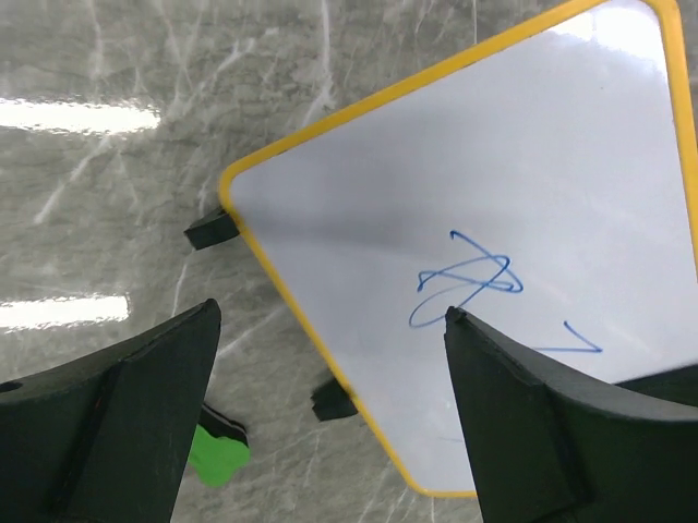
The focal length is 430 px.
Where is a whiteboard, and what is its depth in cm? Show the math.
Pixel: (513, 193)
Edge pixels: (318, 345), (680, 169)
Size in the image = sqrt((680 - 318)^2 + (345 - 169)^2) = 403 px
Physical size: about 21.2 cm
Depth = focal length * physical size / size in the image = 430 * 21.2 / 403 = 22.6 cm
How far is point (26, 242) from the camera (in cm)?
22.5
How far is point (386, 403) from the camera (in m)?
0.294
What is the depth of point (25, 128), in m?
0.212
